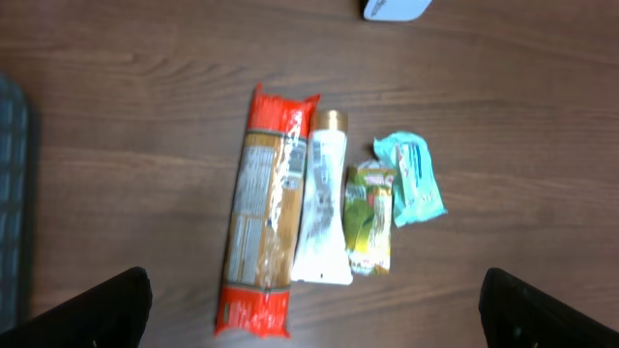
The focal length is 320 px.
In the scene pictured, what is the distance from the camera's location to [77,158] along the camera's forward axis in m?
0.36

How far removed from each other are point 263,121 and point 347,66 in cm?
15.2

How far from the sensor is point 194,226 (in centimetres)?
38.5

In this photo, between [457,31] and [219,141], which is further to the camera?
[457,31]

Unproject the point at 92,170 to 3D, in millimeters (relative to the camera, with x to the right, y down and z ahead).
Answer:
(-256, -5, 366)

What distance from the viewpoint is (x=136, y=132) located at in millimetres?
378

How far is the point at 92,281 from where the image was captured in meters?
0.36

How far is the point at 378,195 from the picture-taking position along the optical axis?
0.38 meters

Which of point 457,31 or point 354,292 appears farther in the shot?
point 457,31

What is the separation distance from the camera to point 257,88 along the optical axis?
1.321ft

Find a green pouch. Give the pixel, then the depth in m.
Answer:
(368, 217), 0.379 m

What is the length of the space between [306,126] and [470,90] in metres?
0.27

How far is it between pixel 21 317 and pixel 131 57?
0.31 meters

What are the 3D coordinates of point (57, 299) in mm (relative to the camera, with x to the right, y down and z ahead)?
(-285, 140, 350)

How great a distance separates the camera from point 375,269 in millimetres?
377

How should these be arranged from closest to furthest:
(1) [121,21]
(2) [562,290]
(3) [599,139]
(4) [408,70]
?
1. (1) [121,21]
2. (4) [408,70]
3. (2) [562,290]
4. (3) [599,139]

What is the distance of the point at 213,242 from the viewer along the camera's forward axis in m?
0.39

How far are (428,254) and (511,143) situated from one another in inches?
8.68

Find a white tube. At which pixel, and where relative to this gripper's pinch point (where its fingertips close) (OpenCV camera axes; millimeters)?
(321,213), offset (14, 12, 284)
